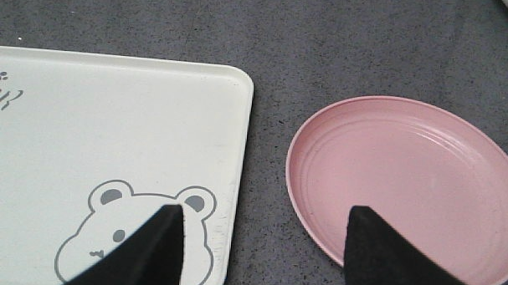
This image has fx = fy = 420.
The tray at pixel column 126, row 120 - right of the hand or not?
no
With respect to the gripper, is the pink plate at pixel column 410, row 180 located on the left or on the right?
right
Camera distance of the tray at pixel column 126, row 120 in inches? Digits only.
16.0
how far forward along the gripper's axis is the pink plate at pixel column 410, row 180 relative to the finger tips
(in inches) Digits only.
8.9
